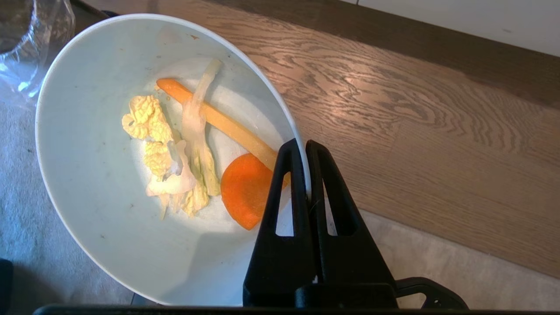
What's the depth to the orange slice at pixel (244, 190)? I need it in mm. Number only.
153
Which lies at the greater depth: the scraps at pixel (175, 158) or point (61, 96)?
scraps at pixel (175, 158)
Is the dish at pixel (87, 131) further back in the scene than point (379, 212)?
No
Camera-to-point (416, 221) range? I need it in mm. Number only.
782
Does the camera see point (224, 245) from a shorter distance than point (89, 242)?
No
